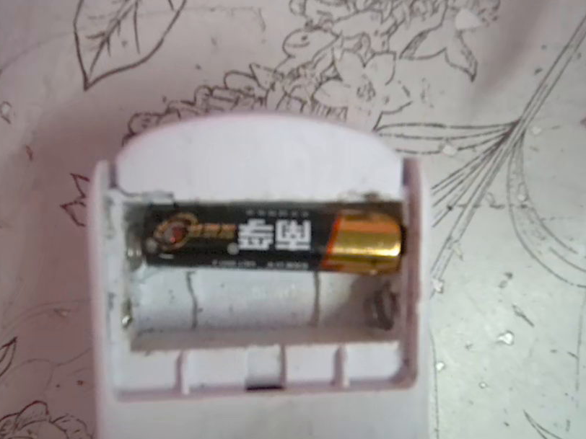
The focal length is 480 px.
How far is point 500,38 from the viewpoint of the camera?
13.4 centimetres

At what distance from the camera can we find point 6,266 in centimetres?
11.8

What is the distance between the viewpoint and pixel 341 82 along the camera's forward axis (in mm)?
129

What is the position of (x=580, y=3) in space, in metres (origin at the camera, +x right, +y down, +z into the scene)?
(0.074, -0.052, 0.137)

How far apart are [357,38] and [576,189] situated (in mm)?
70

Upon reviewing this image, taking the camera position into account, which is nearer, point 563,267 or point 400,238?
point 400,238

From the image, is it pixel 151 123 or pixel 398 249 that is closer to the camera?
pixel 398 249

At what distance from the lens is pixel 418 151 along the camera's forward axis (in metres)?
0.131

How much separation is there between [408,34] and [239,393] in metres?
0.097

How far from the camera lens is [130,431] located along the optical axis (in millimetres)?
73

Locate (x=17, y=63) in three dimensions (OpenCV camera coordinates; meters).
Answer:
(-0.068, -0.036, 0.120)

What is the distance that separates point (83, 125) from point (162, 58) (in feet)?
0.082

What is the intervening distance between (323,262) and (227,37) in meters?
0.069

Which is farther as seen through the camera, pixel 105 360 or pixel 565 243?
pixel 565 243

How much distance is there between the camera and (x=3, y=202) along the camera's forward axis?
119 millimetres

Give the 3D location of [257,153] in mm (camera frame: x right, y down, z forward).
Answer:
(-6, -10, 79)

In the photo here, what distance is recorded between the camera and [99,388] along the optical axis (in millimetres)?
74

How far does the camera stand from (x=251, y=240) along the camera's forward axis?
8.1 cm

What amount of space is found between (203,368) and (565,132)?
113 mm

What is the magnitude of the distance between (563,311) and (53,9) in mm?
151

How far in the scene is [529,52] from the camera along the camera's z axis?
13.5 centimetres
